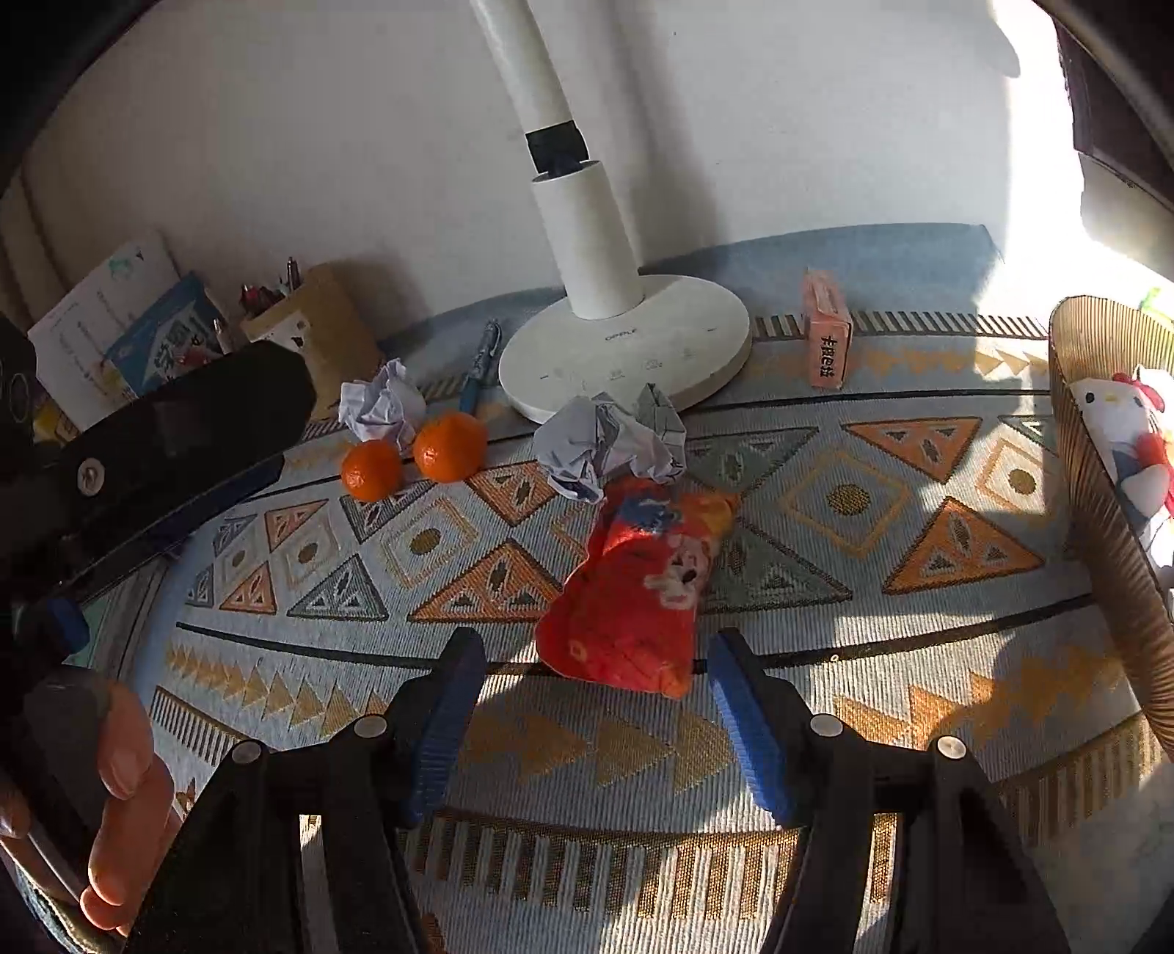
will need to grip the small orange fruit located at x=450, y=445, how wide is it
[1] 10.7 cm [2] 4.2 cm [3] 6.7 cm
[2] 4.2 cm
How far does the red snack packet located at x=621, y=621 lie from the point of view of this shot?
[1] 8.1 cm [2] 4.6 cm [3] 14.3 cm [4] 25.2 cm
[3] 14.3 cm
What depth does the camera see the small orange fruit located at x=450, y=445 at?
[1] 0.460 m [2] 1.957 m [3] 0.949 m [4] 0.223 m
[4] 0.223 m
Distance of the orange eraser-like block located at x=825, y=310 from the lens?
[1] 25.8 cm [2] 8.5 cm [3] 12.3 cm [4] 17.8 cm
[4] 17.8 cm
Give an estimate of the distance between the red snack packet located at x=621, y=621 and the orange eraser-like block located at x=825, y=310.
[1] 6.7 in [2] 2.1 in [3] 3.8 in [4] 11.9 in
[1] 6.7 in
